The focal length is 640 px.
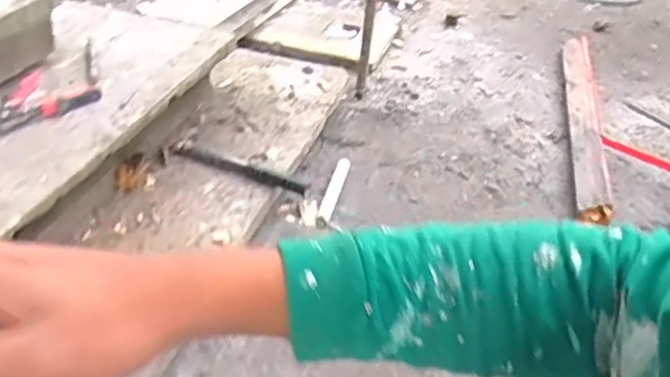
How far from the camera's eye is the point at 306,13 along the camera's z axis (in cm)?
217.7

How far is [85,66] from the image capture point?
1249 mm

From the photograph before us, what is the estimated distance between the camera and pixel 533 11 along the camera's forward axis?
2.44 m

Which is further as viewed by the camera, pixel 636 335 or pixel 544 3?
pixel 544 3

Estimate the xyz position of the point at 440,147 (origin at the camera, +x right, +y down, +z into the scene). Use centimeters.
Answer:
(26.0, -10.0, 158.2)

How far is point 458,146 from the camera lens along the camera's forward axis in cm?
158.6

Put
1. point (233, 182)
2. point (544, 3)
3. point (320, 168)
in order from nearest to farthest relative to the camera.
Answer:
point (233, 182)
point (320, 168)
point (544, 3)

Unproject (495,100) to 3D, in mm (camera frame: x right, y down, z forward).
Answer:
(455, -249, 1827)

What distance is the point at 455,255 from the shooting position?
1.121ft

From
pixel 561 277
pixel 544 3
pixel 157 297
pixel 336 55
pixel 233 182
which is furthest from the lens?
pixel 544 3

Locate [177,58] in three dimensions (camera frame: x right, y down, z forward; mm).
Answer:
(-325, -268, 1328)

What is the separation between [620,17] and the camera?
252.3 cm

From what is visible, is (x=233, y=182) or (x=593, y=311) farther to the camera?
(x=233, y=182)

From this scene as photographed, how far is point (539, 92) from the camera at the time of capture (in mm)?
1883

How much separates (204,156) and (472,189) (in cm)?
59.8

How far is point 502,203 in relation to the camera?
1.41 meters

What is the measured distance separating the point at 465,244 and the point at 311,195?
1.03 metres

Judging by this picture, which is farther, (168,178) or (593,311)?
(168,178)

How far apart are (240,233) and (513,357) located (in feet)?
2.67

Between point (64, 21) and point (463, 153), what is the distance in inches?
38.19

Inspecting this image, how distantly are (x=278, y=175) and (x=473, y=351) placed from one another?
0.92 m

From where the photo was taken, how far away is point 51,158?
1.01 metres

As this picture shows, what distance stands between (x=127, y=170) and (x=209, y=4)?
1.13 m
